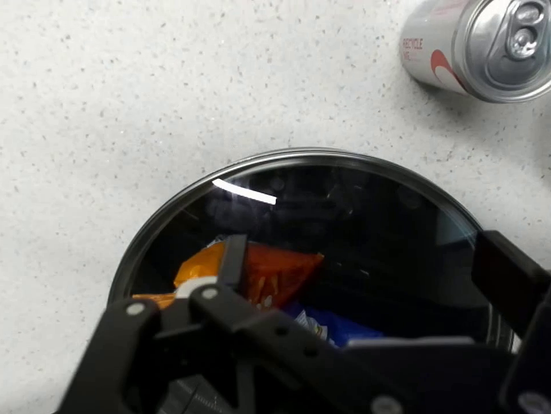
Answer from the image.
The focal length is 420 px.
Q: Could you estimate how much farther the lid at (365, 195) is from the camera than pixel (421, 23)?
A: It's 0.072m deeper.
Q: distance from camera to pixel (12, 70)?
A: The camera is 0.289m from pixel (12, 70).
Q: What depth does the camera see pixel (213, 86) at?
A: About 0.291m from the camera.
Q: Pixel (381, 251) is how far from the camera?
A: The depth is 0.329m.
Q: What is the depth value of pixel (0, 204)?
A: Its depth is about 0.324m.
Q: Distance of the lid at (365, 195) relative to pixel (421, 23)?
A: Roughly 0.121m.
